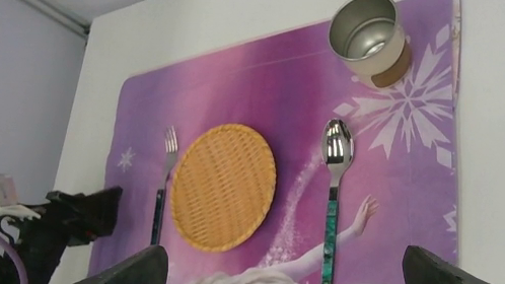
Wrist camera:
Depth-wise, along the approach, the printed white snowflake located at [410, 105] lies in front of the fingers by 292 mm.
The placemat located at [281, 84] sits 440 mm from the gripper's fingertips.
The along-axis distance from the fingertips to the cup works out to 355 mm.
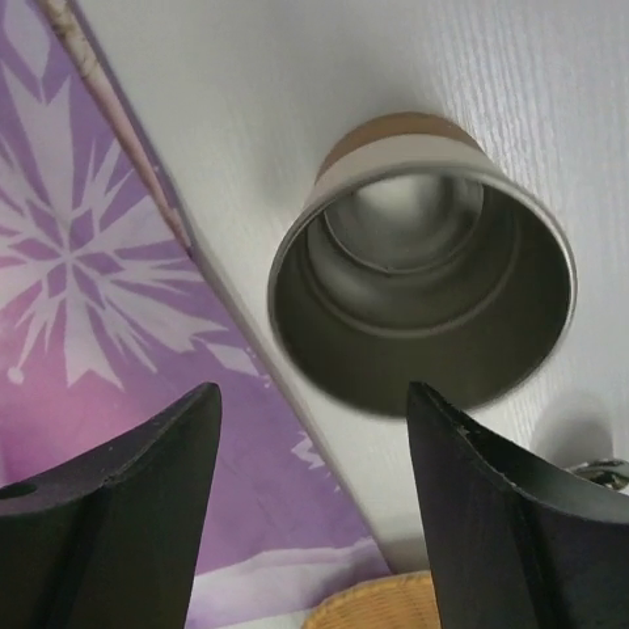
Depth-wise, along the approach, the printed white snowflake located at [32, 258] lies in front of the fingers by 81 mm.
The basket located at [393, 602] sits 245 mm from the gripper's fingertips.
